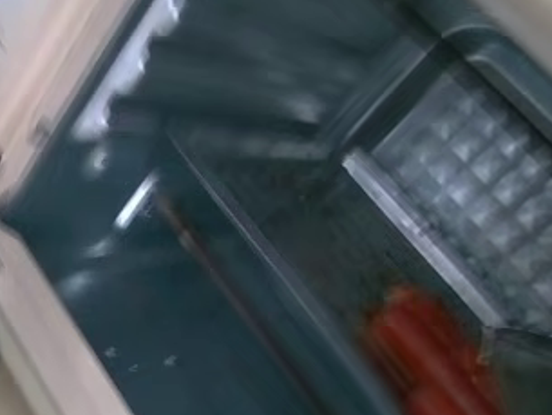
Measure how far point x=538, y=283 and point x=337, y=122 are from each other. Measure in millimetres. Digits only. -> 129
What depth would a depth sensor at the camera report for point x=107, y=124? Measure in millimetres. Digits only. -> 240
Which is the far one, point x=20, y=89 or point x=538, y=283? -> point x=538, y=283
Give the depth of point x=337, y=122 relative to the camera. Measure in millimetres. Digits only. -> 387
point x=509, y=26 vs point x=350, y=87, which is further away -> point x=350, y=87
